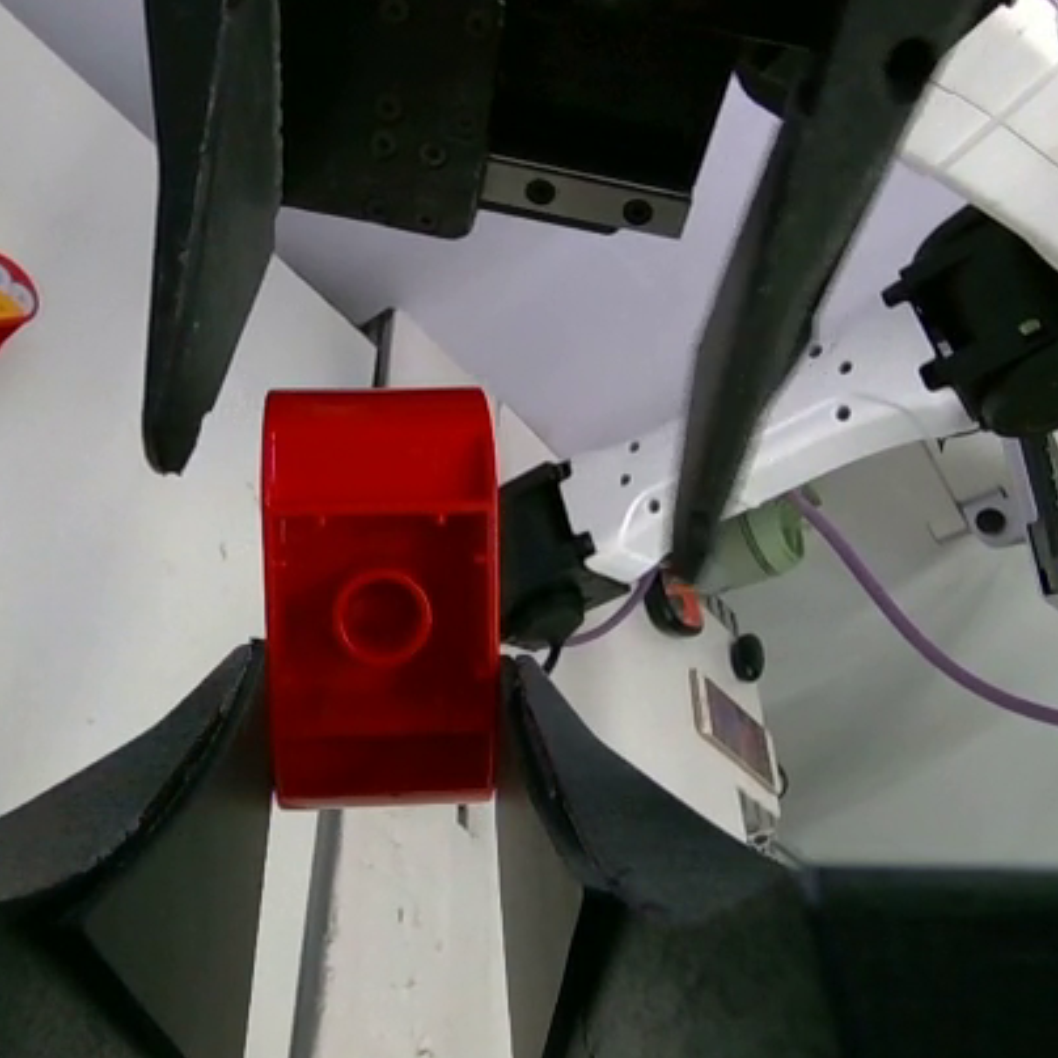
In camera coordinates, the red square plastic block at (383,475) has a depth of 0.138 meters.
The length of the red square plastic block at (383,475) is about 0.057 meters.
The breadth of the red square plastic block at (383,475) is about 0.030 meters.
